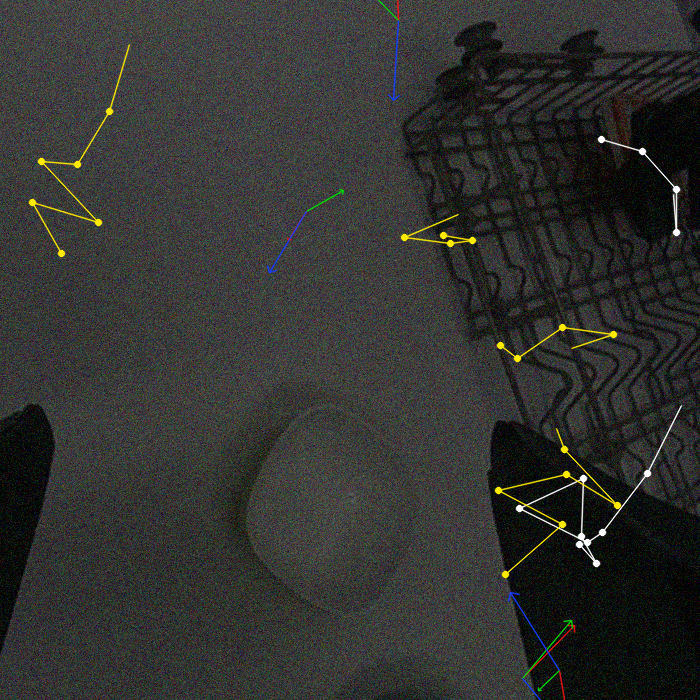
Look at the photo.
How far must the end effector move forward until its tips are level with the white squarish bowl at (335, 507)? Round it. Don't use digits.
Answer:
five inches
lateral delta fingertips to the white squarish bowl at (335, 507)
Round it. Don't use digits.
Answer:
one inch right
